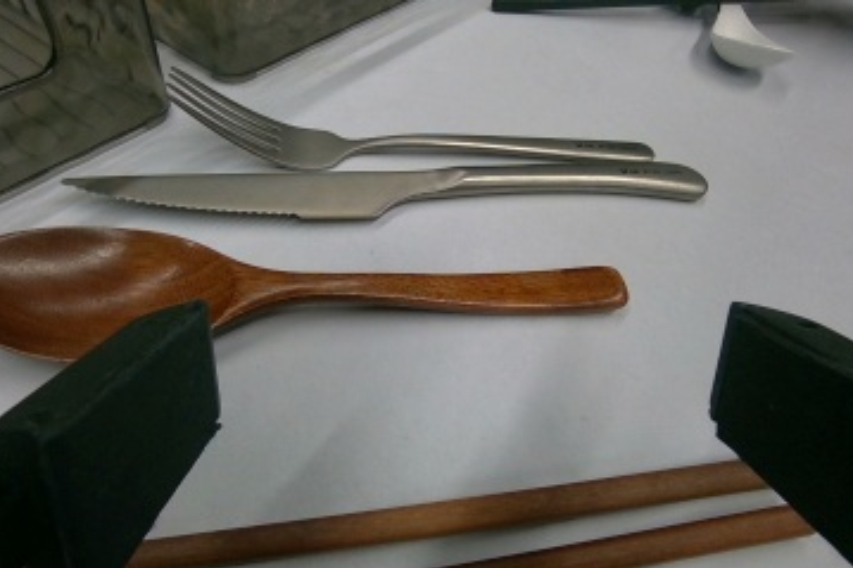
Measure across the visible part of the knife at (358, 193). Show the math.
Actual span ≈ 21.0 cm
Edges: (132, 200), (707, 184)
Span in the image = sqrt((707 - 132)^2 + (200 - 184)^2) = 575 px
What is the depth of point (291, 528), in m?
0.111
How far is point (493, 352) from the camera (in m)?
0.148
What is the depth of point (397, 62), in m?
0.240
